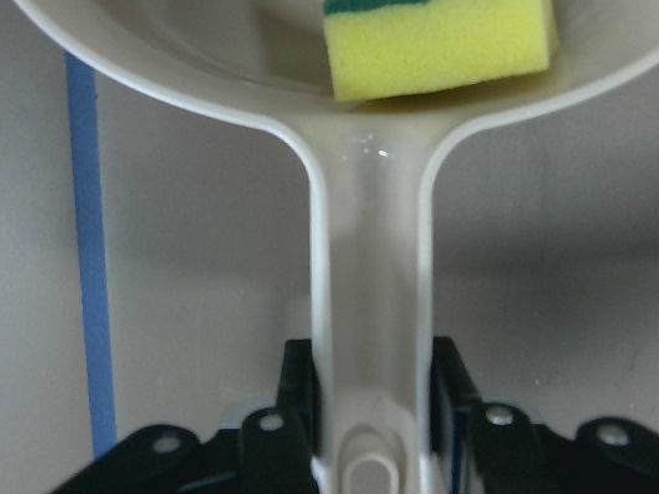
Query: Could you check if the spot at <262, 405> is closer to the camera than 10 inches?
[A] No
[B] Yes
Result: [B] Yes
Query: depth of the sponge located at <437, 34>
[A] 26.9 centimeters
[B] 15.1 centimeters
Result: [B] 15.1 centimeters
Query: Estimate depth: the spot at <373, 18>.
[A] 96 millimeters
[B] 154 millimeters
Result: [B] 154 millimeters
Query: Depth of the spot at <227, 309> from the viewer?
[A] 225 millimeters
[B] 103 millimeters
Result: [A] 225 millimeters
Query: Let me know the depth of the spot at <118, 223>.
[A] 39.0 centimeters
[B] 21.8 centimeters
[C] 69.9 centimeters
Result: [B] 21.8 centimeters
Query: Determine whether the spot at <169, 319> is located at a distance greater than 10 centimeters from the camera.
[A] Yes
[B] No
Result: [A] Yes
